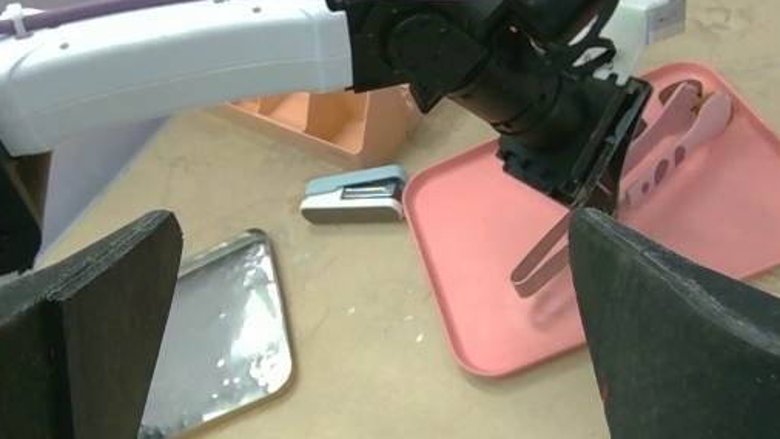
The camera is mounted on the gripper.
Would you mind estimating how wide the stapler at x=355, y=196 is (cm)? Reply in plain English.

The breadth of the stapler at x=355, y=196 is about 5 centimetres.

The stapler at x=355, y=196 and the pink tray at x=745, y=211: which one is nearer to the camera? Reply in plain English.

Between the stapler at x=355, y=196 and the pink tray at x=745, y=211, the lens is nearest to the pink tray.

